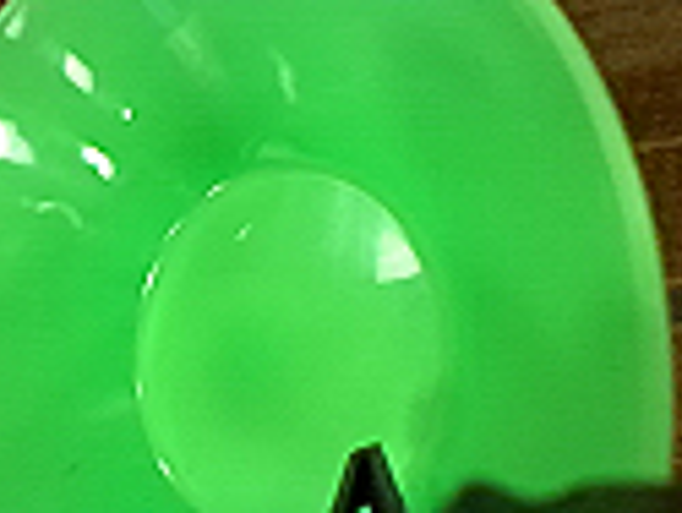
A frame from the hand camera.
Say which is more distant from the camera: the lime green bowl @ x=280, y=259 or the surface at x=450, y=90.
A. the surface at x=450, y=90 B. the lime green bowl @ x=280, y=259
B

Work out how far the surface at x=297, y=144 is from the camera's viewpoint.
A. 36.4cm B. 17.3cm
B

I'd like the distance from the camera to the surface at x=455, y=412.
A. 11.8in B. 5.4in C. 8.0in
B

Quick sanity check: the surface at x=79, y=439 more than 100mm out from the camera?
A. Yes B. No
A

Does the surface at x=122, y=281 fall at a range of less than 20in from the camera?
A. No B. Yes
B

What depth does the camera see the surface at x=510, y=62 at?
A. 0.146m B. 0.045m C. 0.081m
C

